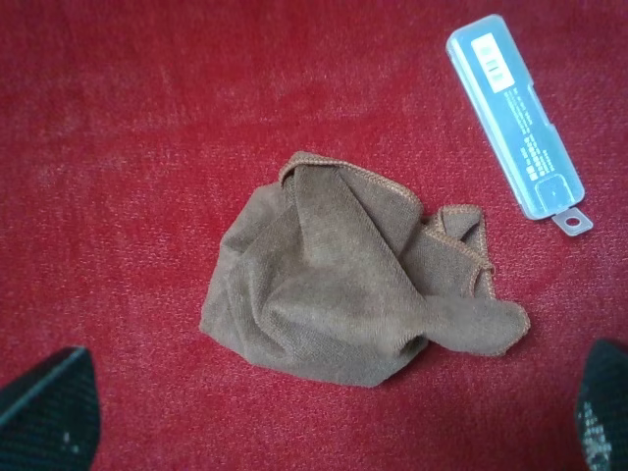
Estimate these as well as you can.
Next: overall length of the brown cloth.
1: 6.2 cm
2: 3.6 cm
3: 18.1 cm
4: 10.6 cm
3
Does the brown cloth have a width larger than 5 cm?
1: No
2: Yes
2
how far away is the brown cloth from the camera in this shot
1: 29.4 cm
2: 67.5 cm
3: 44.6 cm
4: 102.2 cm
1
